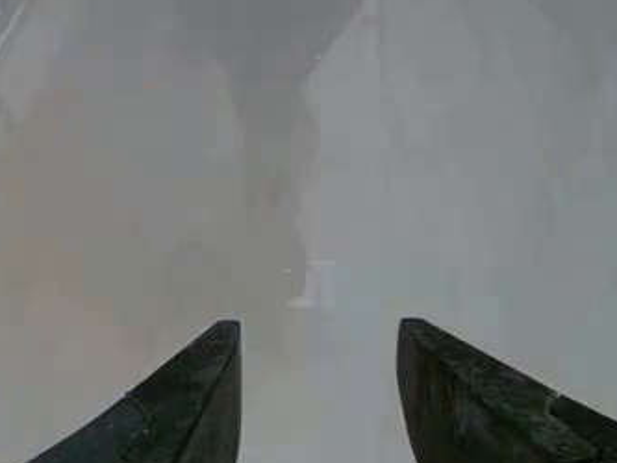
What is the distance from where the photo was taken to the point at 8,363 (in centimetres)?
22.5

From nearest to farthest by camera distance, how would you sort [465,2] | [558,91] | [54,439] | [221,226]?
[54,439] → [221,226] → [558,91] → [465,2]

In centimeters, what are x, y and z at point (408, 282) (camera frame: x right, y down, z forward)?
(3.7, 1.9, 23.1)

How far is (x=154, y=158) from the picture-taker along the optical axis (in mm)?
286

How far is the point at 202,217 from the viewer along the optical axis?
261 mm

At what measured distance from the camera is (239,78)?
0.316 meters

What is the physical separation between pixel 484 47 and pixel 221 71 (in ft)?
0.444

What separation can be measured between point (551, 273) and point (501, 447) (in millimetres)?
171

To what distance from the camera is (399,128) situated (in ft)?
0.922

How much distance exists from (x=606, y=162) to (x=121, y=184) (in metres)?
0.212

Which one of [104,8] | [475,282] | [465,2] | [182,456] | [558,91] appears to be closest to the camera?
[182,456]

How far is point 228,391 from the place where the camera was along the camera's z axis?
8.7cm

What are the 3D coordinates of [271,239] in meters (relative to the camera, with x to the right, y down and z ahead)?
(-0.016, 0.004, 0.250)

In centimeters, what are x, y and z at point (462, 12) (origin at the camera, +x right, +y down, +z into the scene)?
(8.1, -11.7, 33.0)

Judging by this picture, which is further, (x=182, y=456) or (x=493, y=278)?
(x=493, y=278)

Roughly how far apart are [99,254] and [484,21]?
229 mm

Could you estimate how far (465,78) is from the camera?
11.71 inches

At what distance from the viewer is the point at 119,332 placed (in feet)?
0.751

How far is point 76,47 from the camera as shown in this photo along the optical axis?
350 mm

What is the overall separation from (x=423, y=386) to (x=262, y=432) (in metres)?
0.120

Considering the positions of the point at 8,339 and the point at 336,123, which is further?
the point at 336,123

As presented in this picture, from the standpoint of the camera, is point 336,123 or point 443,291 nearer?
point 443,291

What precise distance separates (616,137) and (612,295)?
0.262 feet
